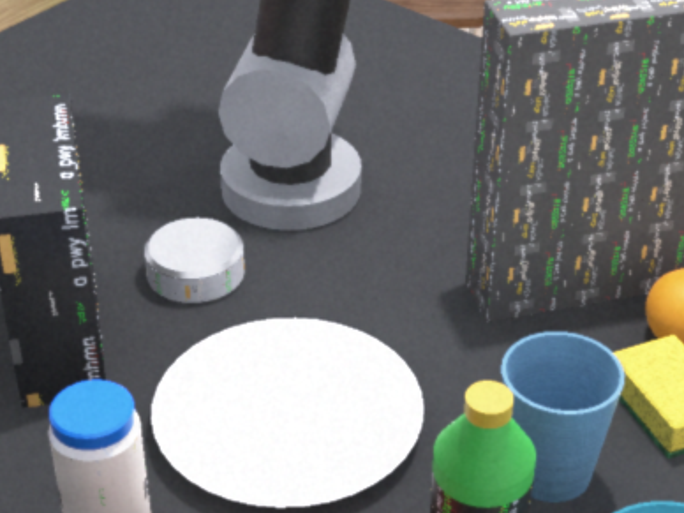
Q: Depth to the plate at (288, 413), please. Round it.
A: 112 centimeters
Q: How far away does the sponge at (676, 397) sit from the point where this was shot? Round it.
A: 109 centimeters
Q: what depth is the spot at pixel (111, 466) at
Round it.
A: 96 centimeters
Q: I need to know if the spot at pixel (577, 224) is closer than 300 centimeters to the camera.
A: yep
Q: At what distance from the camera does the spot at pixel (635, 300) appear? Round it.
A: 124 centimeters
